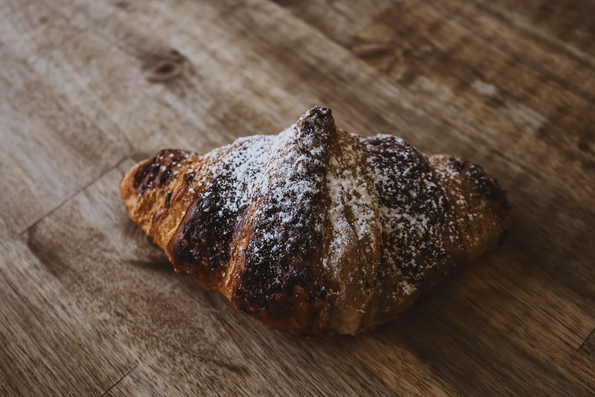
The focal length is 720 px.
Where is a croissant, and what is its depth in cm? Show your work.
Position in the image: (319, 223)
Endpoints: (128, 210), (506, 231)
Span in the image = sqrt((506 - 128)^2 + (231 - 210)^2) = 379 px
Actual span ≈ 15.5 cm
Distance from the camera = focal length * actual span / span in the image = 720 * 15.5 / 379 = 29.4 cm
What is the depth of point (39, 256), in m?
0.33
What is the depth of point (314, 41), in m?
0.41
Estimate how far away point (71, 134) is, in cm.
37.2
